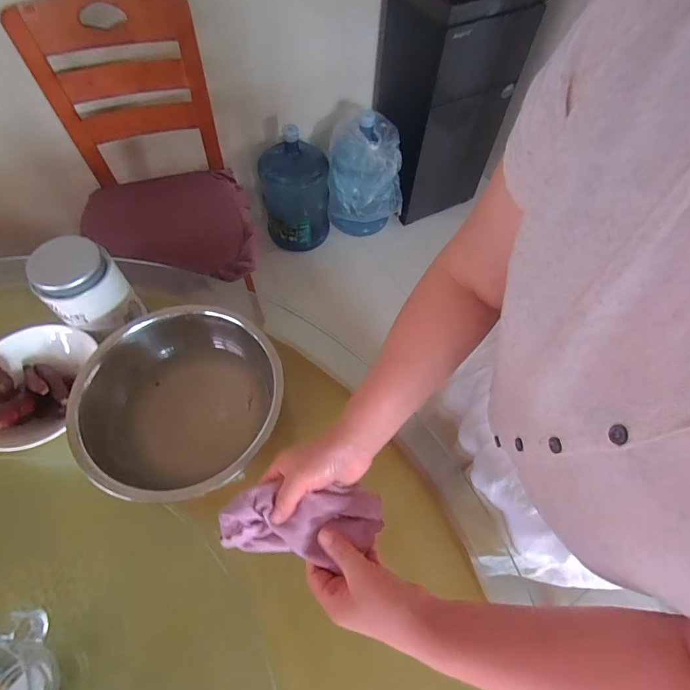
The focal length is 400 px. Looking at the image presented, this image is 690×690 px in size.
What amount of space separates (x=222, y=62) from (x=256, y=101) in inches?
6.84

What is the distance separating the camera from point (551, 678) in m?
0.29

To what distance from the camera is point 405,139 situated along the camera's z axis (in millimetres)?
1604

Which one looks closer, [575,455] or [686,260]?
[686,260]

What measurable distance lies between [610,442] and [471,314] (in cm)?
18.2

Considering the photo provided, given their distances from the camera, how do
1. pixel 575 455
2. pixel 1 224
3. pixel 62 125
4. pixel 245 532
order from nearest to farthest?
pixel 575 455 → pixel 245 532 → pixel 62 125 → pixel 1 224

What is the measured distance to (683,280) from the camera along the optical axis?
0.20 meters

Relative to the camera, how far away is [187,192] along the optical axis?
125.7 centimetres

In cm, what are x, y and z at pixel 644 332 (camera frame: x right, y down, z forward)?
(16.0, -0.7, 21.6)

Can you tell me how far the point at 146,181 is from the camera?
4.209ft

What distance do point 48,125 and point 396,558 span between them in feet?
4.67

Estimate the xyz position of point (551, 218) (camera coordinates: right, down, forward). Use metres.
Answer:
(0.125, -0.076, 0.244)

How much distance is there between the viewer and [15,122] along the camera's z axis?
1.13 metres

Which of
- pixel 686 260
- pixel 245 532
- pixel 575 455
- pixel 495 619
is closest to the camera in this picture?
pixel 686 260

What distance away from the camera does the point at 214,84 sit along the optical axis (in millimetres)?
1211

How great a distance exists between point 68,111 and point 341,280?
42.94 inches

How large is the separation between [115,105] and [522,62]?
1294mm

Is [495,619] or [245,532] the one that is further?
[245,532]

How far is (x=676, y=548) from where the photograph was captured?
0.733 ft

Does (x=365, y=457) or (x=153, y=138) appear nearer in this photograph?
(x=365, y=457)

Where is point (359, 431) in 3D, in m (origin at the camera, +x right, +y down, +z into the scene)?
(0.014, 0.085, 0.398)

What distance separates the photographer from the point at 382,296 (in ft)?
6.20

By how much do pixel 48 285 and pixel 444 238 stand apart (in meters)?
1.62
